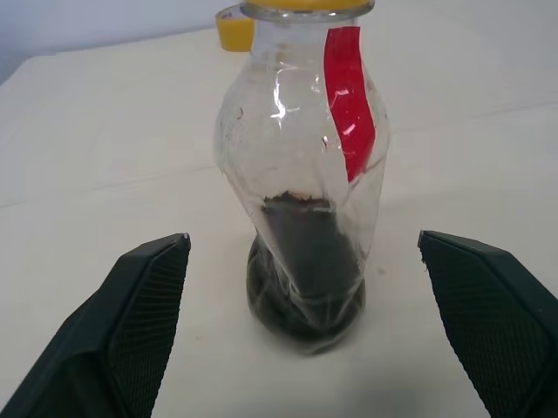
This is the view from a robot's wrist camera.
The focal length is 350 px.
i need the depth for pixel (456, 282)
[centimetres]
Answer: roughly 8.3 cm
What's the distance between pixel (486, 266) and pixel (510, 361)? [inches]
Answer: roughly 0.7 in
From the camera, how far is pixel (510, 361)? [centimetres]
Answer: roughly 6.5 cm
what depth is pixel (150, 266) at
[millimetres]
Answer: roughly 74 mm
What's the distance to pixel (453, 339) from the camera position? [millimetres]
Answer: roughly 84 mm
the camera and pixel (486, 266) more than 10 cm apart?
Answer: no
